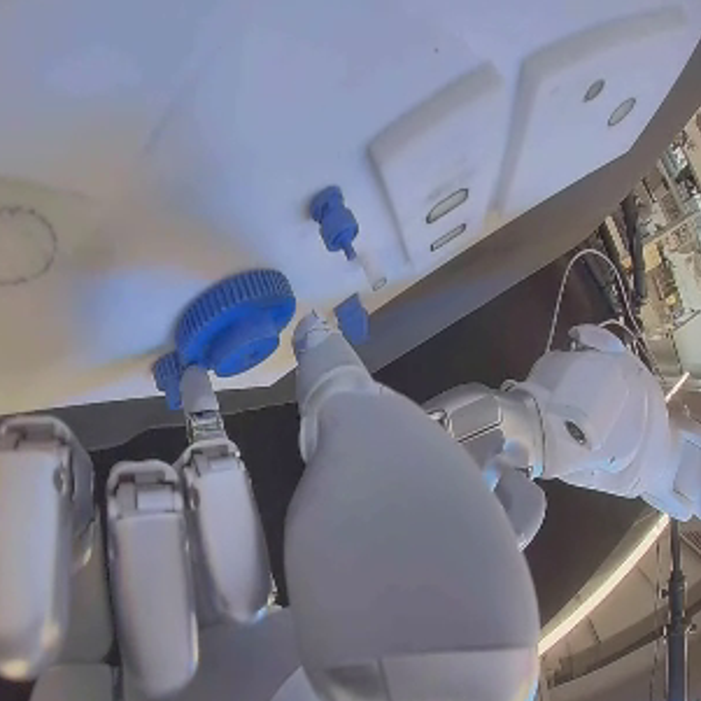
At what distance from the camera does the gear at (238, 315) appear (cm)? 12.7
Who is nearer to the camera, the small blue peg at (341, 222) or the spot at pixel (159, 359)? small blue peg at (341, 222)
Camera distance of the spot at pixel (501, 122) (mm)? 120
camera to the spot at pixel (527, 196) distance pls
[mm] 203
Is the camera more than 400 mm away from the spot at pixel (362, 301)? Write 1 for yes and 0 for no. 0
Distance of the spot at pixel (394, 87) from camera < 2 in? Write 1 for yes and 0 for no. 0
